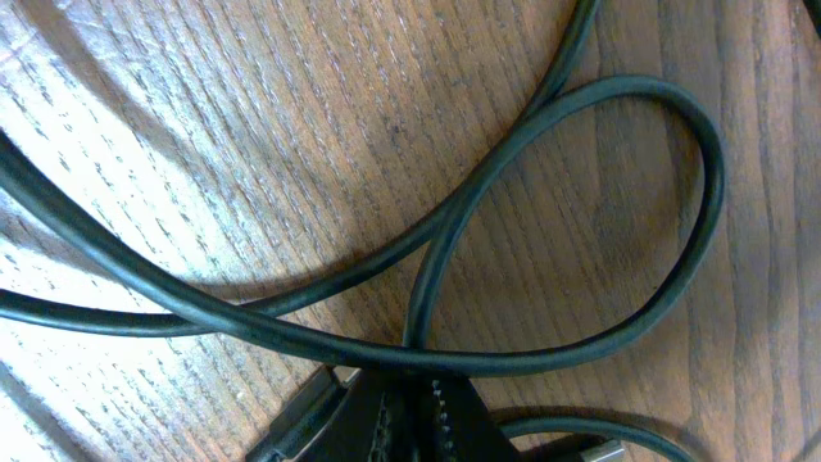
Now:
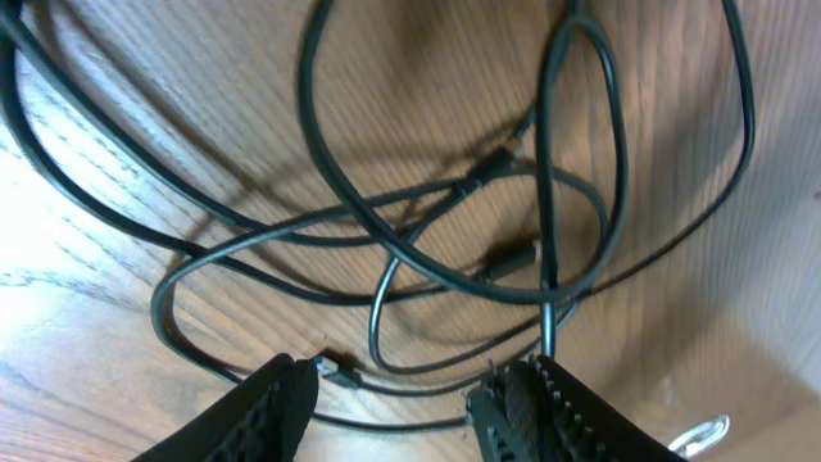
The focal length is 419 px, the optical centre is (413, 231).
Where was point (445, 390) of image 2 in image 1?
out of view
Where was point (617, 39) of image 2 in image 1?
[724, 96]
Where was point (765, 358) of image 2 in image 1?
out of view
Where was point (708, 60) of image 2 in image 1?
out of view
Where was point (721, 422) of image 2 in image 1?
out of view
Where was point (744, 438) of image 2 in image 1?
out of view
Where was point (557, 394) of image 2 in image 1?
on the gripper
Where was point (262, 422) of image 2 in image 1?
on the gripper
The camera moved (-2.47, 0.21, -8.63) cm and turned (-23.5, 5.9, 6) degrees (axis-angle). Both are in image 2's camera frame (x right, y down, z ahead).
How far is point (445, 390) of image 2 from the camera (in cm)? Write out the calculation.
In image 1: out of view, so can't triangulate
Depth by eye ≈ 29.9 cm
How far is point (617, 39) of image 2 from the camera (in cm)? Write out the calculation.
In image 1: (724, 96)
Lens distortion: small
With the camera's turn undone = (724, 96) rotated by (23.5, -5.9, -6) degrees = (706, -156)
Parallax in y = -156 − 39 = -195 px
Pixels from centre = -156 − 231 = -387 px
Depth = (focal length × move down − pixels from centre × move ahead) ÷ parallax = (419 × 0.21 − (-387) × (-8.63)) ÷ (-195) = (87.99 − 3339.81) ÷ (-195) = -3251.82 ÷ (-195) = 16.7 cm
